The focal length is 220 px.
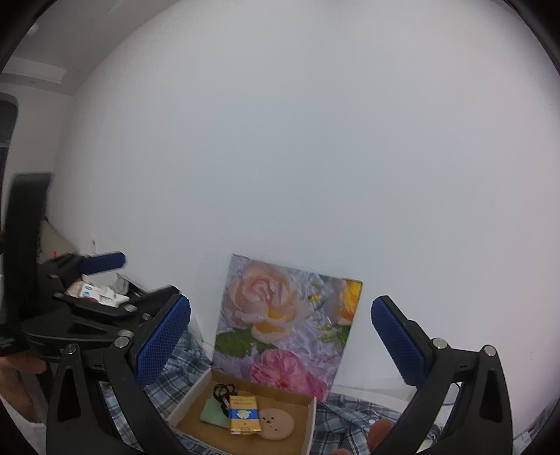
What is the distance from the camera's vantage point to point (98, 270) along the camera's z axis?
161 mm

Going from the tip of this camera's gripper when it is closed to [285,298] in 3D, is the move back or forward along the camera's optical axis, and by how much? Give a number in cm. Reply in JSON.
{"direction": "forward", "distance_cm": 30.9}

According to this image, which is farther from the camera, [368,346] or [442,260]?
[368,346]

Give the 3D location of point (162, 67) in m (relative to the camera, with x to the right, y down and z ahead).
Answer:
(-0.479, -0.689, 0.596)

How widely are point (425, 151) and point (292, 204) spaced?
32.3cm

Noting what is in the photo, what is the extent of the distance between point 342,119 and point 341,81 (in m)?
0.110

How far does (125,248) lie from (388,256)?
0.869 m

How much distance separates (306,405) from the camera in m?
0.350

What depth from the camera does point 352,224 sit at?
41.8 centimetres

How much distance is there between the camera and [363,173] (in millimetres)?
405

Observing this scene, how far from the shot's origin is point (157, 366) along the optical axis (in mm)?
66

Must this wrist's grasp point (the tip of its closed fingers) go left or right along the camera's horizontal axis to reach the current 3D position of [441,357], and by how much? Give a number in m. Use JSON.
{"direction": "right", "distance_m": 0.059}

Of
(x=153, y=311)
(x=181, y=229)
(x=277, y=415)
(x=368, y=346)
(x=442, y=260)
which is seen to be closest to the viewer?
(x=153, y=311)

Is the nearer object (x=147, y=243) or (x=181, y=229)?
(x=181, y=229)

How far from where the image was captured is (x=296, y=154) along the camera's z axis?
0.451m

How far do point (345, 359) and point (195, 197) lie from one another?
565 millimetres

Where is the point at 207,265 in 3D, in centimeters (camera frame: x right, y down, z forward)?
(-18.5, 8.6, 54.3)

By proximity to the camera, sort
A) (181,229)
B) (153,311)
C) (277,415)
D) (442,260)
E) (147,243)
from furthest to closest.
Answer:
(147,243)
(181,229)
(442,260)
(277,415)
(153,311)

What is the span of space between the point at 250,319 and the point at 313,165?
14.43 inches

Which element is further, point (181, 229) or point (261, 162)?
point (181, 229)

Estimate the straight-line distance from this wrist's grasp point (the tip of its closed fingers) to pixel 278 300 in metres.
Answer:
0.332

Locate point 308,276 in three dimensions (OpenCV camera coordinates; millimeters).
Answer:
(64, 89, 431)

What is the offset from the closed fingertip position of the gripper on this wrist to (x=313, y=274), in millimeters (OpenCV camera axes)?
(72, 49, 299)

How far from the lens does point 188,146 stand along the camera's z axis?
1.820 feet

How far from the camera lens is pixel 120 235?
27.42 inches

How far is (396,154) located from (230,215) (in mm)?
408

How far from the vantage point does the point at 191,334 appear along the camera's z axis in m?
0.511
